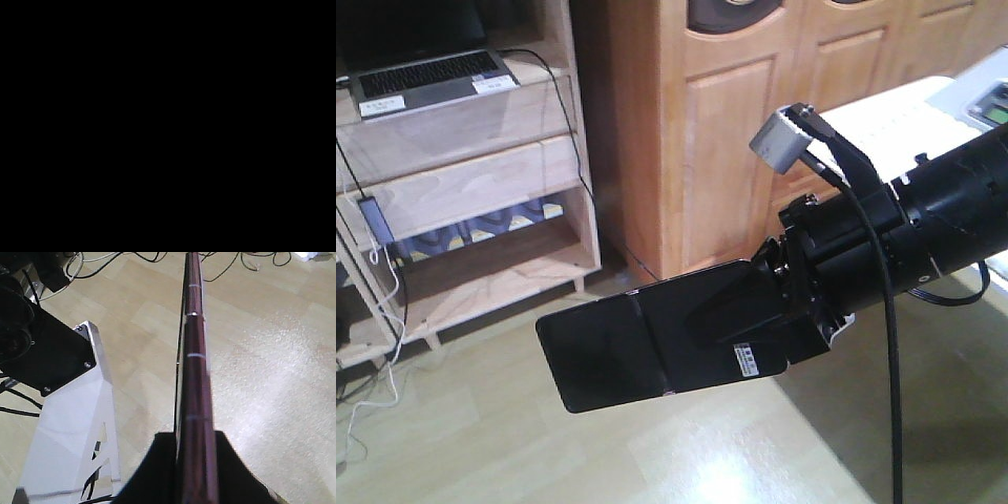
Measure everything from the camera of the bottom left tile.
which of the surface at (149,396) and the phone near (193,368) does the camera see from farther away The surface at (149,396)
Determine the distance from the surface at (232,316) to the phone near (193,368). 132.5 centimeters
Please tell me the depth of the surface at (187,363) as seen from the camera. 11.9 centimeters
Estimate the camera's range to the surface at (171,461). 9.9 centimeters
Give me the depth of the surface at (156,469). 9.2 centimeters
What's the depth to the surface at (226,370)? 132.2 centimeters
